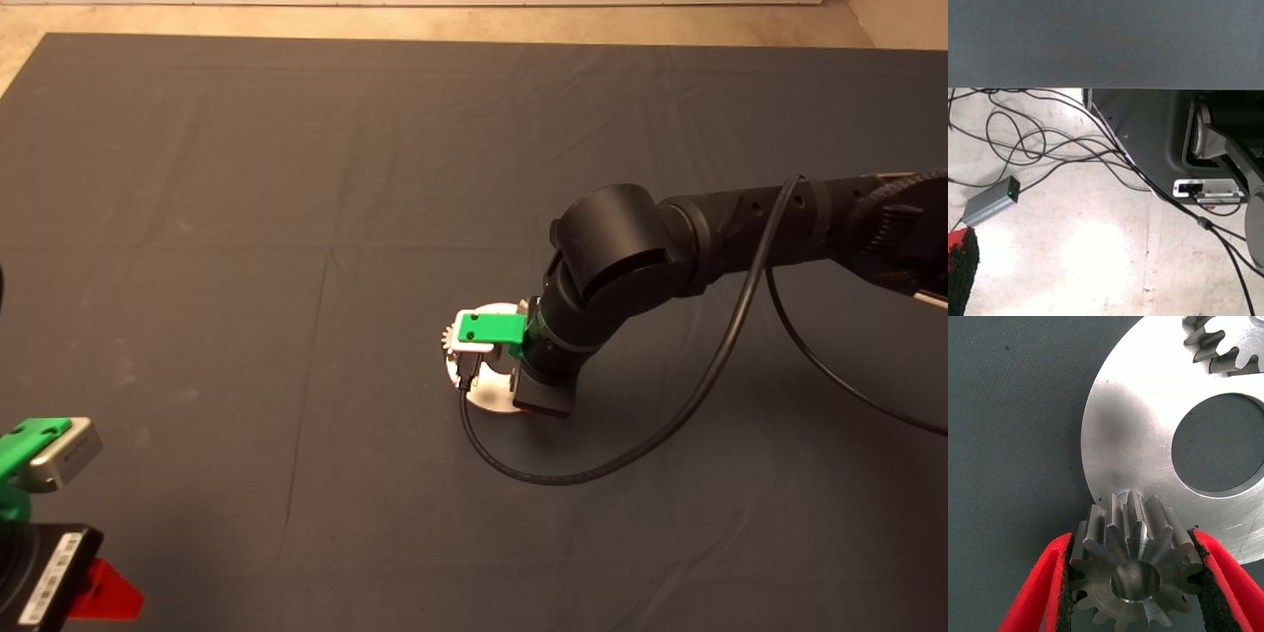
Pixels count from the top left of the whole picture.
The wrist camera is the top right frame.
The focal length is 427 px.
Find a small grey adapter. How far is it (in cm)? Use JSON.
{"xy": [992, 200], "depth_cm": 140.2}
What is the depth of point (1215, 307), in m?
1.981
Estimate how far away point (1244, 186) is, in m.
0.721
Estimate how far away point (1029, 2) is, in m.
0.204
